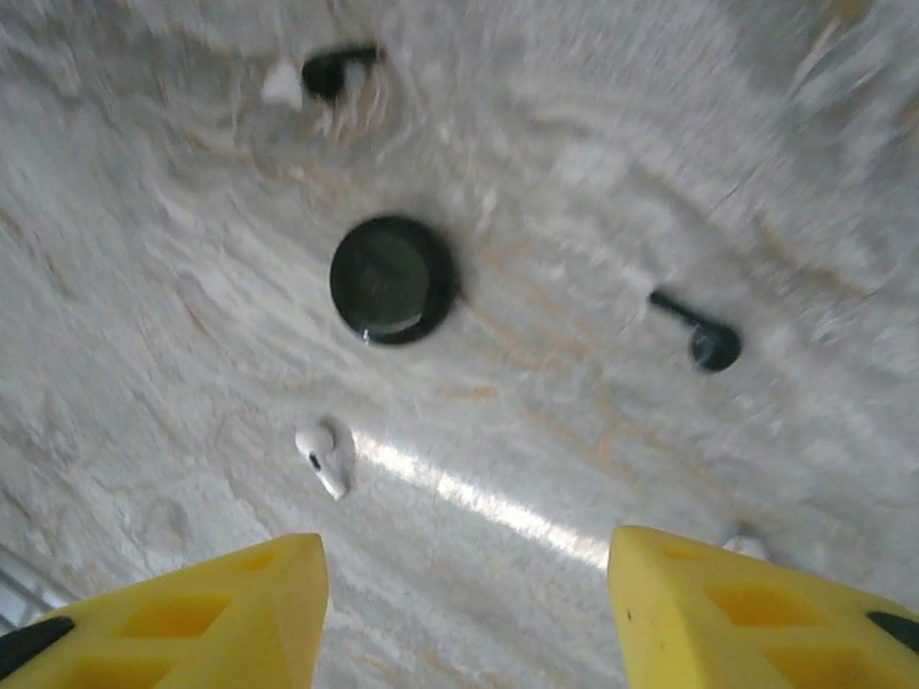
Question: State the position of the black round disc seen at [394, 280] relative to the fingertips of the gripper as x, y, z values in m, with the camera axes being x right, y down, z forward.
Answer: [-0.025, -0.058, 0.106]

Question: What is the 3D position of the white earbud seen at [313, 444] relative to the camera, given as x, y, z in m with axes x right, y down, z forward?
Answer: [-0.063, 0.043, 0.240]

